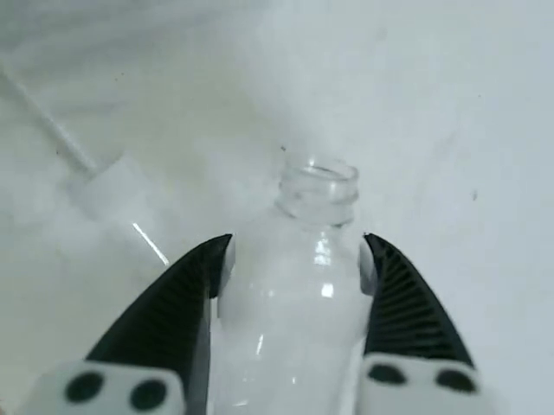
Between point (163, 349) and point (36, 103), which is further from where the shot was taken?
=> Point (36, 103).
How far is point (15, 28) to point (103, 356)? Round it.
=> Approximately 0.12 m.
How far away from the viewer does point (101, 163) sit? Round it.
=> Approximately 0.15 m.
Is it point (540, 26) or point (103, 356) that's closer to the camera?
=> Point (103, 356).
